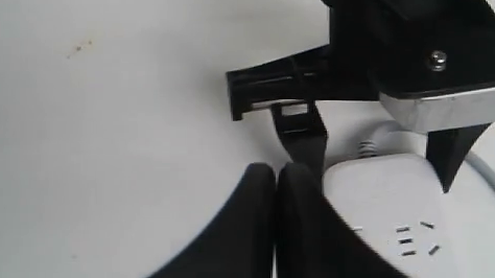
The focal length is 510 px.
(1) Point to the strip, then give the depth in inches.
Solution: column 407, row 239, 11.1 inches
